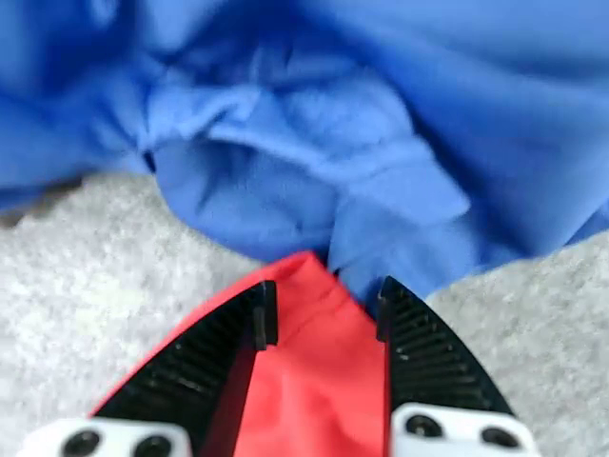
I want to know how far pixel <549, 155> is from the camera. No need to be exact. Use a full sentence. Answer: The range from the camera to pixel <549, 155> is 3 inches.
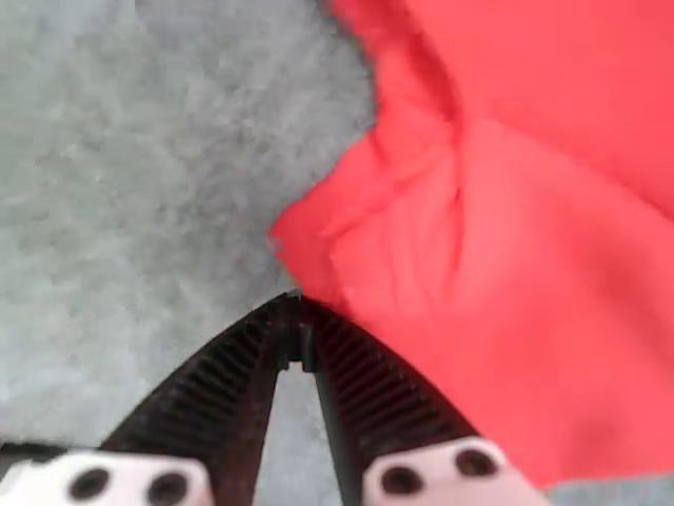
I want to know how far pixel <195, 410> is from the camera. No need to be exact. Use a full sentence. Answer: The range from the camera to pixel <195, 410> is 4 inches.
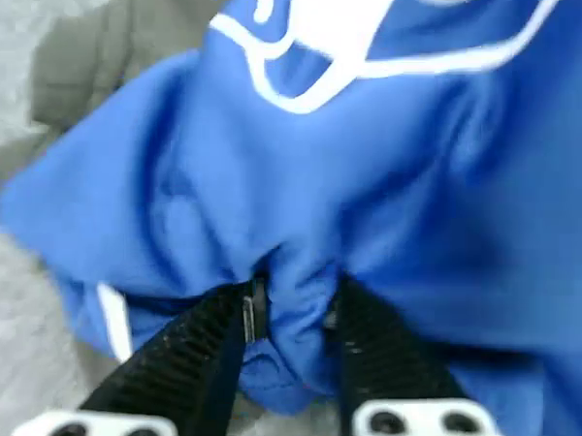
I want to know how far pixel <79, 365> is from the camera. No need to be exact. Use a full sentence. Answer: The range from the camera to pixel <79, 365> is 5 inches.
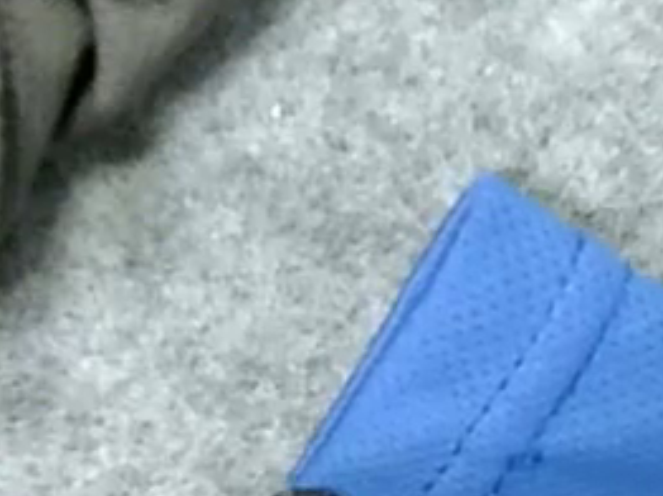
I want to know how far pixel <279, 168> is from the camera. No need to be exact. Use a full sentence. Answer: The range from the camera to pixel <279, 168> is 5 inches.
